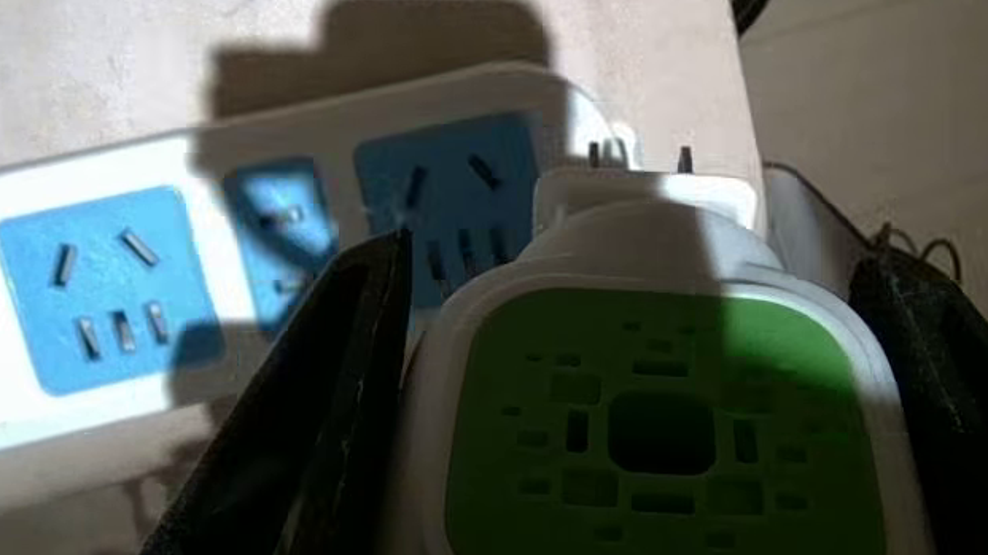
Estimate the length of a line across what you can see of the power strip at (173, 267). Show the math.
Actual size ≈ 5.1 cm
Opposite edges: (147, 141), (201, 401)
Apparent size = √((201 - 147)² + (401 - 141)²) = 266 px
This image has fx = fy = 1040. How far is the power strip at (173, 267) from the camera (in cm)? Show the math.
Depth = focal length · actual size / apparent size = 1040 · 5.1 / 266 = 19.9 cm
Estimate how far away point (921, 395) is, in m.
0.097
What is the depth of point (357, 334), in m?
0.103
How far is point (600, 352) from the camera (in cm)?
9.4
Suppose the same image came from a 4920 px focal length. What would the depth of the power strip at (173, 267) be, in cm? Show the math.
Depth = focal length · actual size / apparent size = 4920 · 5.1 / 266 = 94.3 cm
